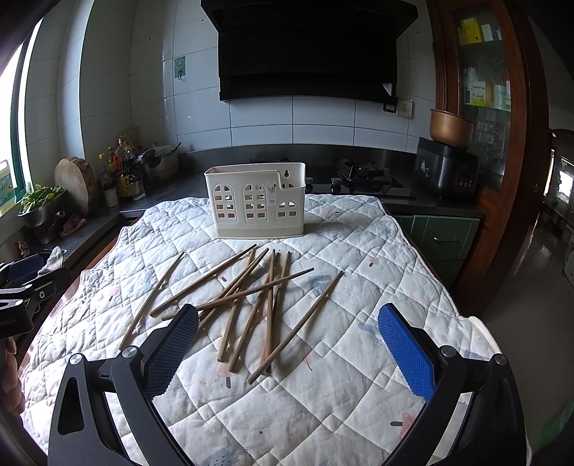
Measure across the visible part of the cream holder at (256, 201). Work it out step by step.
True span ~ 19.0 cm
Edge pixels: (210, 203), (304, 200)
Span in the image = sqrt((304 - 210)**2 + (203 - 200)**2) = 94 px
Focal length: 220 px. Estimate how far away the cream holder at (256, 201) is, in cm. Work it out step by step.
Distance from the camera = focal length * true span / span in the image = 220 * 19.0 / 94 = 44.5 cm
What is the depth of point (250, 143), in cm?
110.0
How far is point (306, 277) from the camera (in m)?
0.356
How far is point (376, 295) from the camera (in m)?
0.314
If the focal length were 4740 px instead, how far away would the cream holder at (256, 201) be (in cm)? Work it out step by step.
Distance from the camera = focal length * true span / span in the image = 4740 * 19.0 / 94 = 958.1 cm
